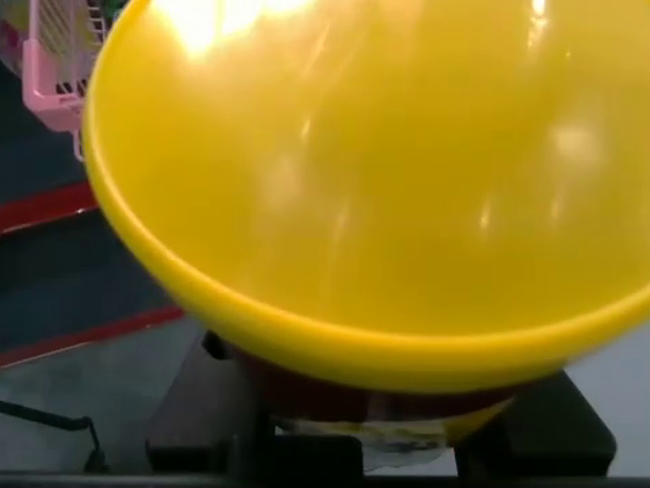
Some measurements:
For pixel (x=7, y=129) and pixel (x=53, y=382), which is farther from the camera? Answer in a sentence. Of pixel (x=7, y=129) and pixel (x=53, y=382), the one sitting further away is pixel (x=53, y=382).
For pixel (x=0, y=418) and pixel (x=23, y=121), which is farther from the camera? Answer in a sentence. Of pixel (x=0, y=418) and pixel (x=23, y=121), the one sitting further away is pixel (x=0, y=418).
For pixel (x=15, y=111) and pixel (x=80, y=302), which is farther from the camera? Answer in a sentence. Of pixel (x=15, y=111) and pixel (x=80, y=302), the one sitting further away is pixel (x=80, y=302).
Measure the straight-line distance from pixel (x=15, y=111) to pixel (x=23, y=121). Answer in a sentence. A straight line from pixel (x=15, y=111) to pixel (x=23, y=121) would be 0.8 inches long.
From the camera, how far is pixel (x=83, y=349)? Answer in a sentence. From the viewpoint of this photo, pixel (x=83, y=349) is 37.9 inches away.
